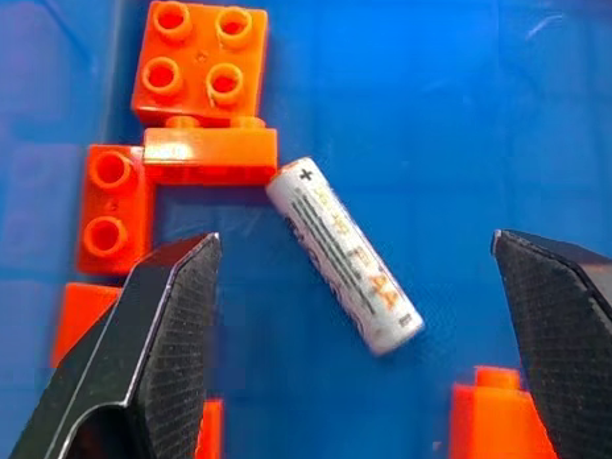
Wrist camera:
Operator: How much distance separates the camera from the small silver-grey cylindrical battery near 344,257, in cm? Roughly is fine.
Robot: 12
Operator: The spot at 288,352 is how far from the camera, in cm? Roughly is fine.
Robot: 13
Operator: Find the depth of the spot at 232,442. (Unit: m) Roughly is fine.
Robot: 0.12
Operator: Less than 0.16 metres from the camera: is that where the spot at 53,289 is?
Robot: yes
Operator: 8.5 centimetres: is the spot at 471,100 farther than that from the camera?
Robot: yes
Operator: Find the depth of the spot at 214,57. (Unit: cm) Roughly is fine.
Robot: 13
